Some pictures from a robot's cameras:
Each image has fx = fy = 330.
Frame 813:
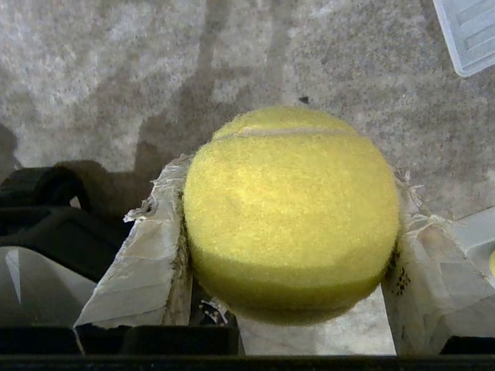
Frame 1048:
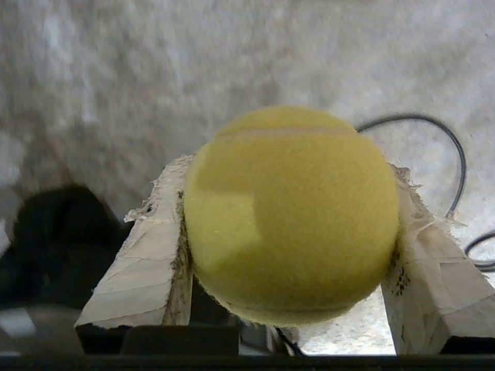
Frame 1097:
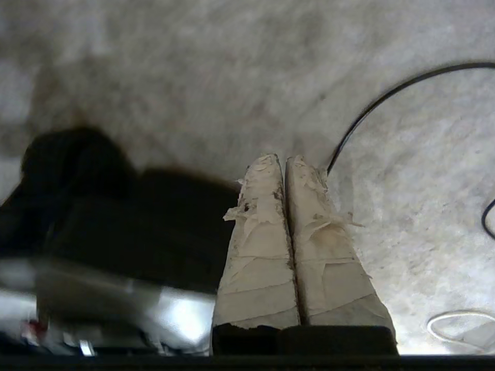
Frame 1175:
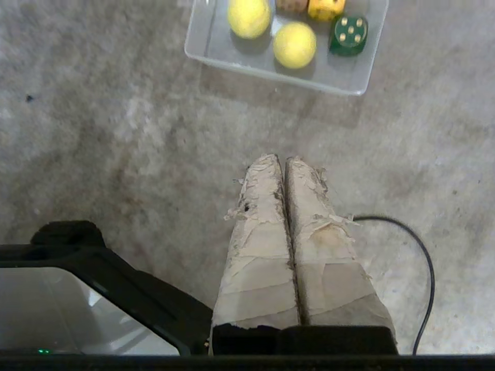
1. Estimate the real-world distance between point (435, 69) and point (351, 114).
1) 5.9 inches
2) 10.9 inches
1)
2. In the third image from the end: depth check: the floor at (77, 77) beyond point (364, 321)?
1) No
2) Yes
1)
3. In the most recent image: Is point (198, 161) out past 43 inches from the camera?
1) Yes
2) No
2)
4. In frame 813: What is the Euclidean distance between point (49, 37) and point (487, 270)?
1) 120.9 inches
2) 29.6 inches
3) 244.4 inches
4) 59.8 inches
2)
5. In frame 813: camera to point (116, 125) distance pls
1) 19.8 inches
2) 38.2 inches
1)
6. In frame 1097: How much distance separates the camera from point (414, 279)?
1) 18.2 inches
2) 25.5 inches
2)
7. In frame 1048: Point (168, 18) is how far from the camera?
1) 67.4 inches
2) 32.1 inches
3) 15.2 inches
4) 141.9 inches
3)
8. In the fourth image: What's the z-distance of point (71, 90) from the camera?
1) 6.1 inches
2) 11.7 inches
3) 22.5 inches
3)
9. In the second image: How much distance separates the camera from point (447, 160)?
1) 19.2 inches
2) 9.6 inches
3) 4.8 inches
1)
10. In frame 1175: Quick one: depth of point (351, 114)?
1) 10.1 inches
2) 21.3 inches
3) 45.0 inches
2)
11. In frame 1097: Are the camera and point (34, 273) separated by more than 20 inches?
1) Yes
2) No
2)
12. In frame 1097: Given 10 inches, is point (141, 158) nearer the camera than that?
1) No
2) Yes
1)
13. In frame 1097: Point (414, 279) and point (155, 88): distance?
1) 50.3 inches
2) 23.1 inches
2)
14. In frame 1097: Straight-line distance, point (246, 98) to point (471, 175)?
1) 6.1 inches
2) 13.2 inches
2)
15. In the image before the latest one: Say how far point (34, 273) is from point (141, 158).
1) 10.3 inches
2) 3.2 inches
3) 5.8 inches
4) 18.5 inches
1)
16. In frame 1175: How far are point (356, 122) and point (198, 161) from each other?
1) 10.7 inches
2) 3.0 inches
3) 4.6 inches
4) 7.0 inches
1)
